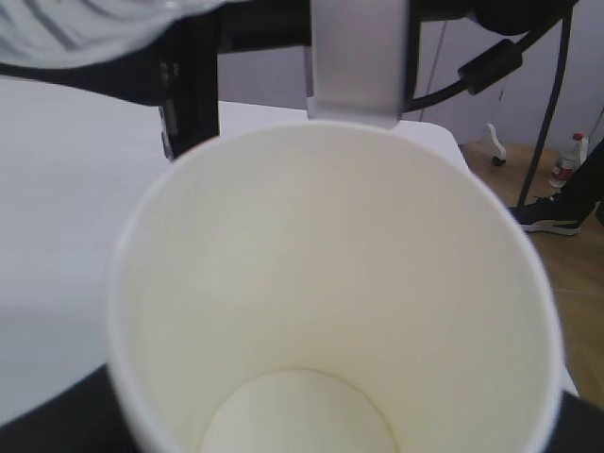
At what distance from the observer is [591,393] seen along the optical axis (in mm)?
1249

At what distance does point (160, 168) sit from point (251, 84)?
57.48 inches

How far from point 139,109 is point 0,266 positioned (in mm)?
256

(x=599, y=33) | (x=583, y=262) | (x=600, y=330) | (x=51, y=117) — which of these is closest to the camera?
(x=51, y=117)

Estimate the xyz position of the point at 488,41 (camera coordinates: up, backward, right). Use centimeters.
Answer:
(68.6, -190.0, 75.6)

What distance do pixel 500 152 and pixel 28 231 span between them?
2.303 m

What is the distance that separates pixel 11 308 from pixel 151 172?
0.542 feet

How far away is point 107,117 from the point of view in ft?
1.598

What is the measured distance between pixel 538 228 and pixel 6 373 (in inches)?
76.11

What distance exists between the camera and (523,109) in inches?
89.81

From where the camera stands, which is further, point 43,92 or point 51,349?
point 43,92

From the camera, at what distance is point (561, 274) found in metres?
1.638

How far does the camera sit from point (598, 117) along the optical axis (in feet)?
7.397

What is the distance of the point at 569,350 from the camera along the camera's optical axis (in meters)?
1.361

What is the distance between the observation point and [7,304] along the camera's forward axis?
27.6 centimetres

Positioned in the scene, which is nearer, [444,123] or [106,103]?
[106,103]

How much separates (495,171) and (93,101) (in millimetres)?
2050

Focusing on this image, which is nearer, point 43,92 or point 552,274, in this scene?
point 43,92

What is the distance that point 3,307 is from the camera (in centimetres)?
27.4

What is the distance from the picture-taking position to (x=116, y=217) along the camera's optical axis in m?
0.352

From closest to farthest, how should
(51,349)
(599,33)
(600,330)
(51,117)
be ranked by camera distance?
(51,349)
(51,117)
(600,330)
(599,33)

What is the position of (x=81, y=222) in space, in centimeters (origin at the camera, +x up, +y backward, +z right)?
(-0.8, -34.3, -16.2)

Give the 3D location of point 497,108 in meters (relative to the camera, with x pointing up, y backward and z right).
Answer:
(0.503, -2.283, 0.956)
